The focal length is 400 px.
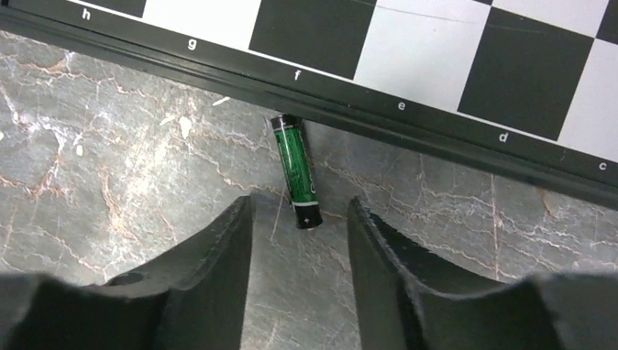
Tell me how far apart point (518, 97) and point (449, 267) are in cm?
7.4

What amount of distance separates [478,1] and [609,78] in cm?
5.0

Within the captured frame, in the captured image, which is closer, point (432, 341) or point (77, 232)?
point (432, 341)

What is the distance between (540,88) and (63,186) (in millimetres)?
176

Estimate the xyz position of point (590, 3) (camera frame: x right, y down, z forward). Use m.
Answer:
(0.090, -0.055, 0.124)

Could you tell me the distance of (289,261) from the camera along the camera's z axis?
15.8cm

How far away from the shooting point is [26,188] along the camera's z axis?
15.3 cm

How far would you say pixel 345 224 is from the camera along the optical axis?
15.5 cm

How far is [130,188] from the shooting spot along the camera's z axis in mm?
153

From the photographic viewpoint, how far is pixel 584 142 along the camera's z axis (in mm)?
131

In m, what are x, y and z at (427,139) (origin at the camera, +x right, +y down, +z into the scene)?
(0.039, -0.012, 0.131)

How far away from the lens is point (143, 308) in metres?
0.046

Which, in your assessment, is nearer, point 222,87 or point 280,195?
point 222,87

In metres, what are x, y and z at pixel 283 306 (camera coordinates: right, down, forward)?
(-0.010, 0.052, 0.160)

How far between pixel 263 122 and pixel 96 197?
2.82 inches

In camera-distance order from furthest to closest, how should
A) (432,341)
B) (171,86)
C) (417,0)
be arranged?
(171,86) → (417,0) → (432,341)

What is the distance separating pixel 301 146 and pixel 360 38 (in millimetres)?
43

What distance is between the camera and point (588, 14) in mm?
125

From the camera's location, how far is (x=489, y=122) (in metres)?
0.130

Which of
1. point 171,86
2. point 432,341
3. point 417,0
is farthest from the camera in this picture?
point 171,86

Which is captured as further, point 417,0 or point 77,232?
point 77,232

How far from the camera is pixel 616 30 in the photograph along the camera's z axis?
0.125 m

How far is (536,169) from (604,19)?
0.052 m
